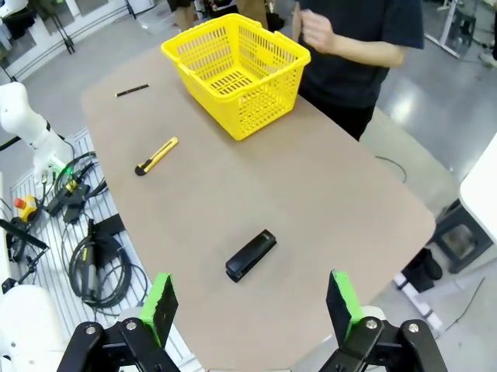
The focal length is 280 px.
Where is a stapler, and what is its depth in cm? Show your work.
Position in the image: (250, 254)
Endpoints: (228, 275), (270, 233)
Size in the image = √((270 − 228)² + (275 − 233)²) = 59 px
True size ≈ 11.6 cm
Distance = focal length × true size ÷ size in the image = 280 × 11.6 ÷ 59 = 55.1 cm
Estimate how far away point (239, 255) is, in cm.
52.7
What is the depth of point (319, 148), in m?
0.685
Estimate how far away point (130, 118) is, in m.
0.828
